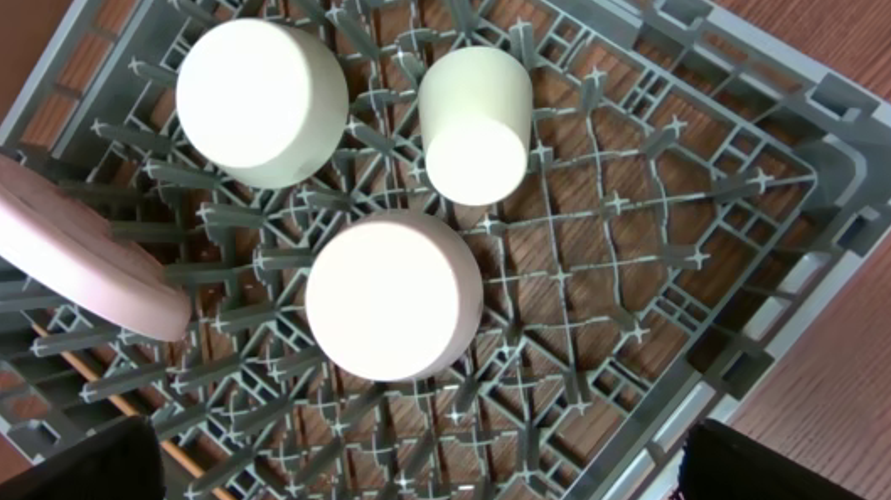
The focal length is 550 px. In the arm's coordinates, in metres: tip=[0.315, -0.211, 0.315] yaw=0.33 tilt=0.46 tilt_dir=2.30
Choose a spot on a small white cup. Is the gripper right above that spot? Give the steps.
Small white cup: at (261, 79)
Going straight down, the gripper lands at: (503, 294)
Offset right in the picture ~ -0.152 m
Offset up in the picture ~ 0.143 m
Picture right, in the arm's axes = (cos(yaw), sin(yaw)) = (cos(0.33), sin(0.33)) = (0.946, 0.324)
Picture up, in the arm's axes = (-sin(yaw), cos(yaw)) = (-0.324, 0.946)
Move = offset right * picture right + offset up * picture up = -0.152 * (0.946, 0.324) + 0.143 * (-0.324, 0.946) = (-0.190, 0.086) m
Target = tip + move = (0.315, -0.211) + (-0.190, 0.086) = (0.125, -0.125) m
Distance to move = sqrt((-0.190)**2 + 0.086**2) = 0.209 m
Lined up (within 0.02 m)? 0.209 >= 0.02, so no
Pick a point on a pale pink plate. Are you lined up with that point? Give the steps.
Pale pink plate: at (37, 226)
Going straight down, the gripper lands at: (503, 294)
Offset right in the picture ~ -0.226 m
Offset up in the picture ~ 0.045 m
Picture right, in the arm's axes = (cos(yaw), sin(yaw)) = (cos(0.33), sin(0.33)) = (0.946, 0.324)
Picture up, in the arm's axes = (-sin(yaw), cos(yaw)) = (-0.324, 0.946)
Move = offset right * picture right + offset up * picture up = -0.226 * (0.946, 0.324) + 0.045 * (-0.324, 0.946) = (-0.228, -0.031) m
Target = tip + move = (0.315, -0.211) + (-0.228, -0.031) = (0.087, -0.242) m
Distance to move = sqrt((-0.228)**2 + (-0.031)**2) = 0.230 m
Lined up (within 0.02 m)? 0.230 >= 0.02, so no
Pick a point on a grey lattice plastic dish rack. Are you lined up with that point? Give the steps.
Grey lattice plastic dish rack: at (369, 465)
Going straight down, the gripper lands at: (503, 294)
Offset right in the picture ~ -0.101 m
Offset up in the picture ~ -0.135 m
Picture right, in the arm's axes = (cos(yaw), sin(yaw)) = (cos(0.33), sin(0.33)) = (0.946, 0.324)
Picture up, in the arm's axes = (-sin(yaw), cos(yaw)) = (-0.324, 0.946)
Move = offset right * picture right + offset up * picture up = -0.101 * (0.946, 0.324) + (-0.135) * (-0.324, 0.946) = (-0.052, -0.160) m
Target = tip + move = (0.315, -0.211) + (-0.052, -0.160) = (0.263, -0.371) m
Distance to move = sqrt((-0.052)**2 + (-0.160)**2) = 0.168 m
Lined up (within 0.02 m)? 0.168 >= 0.02, so no
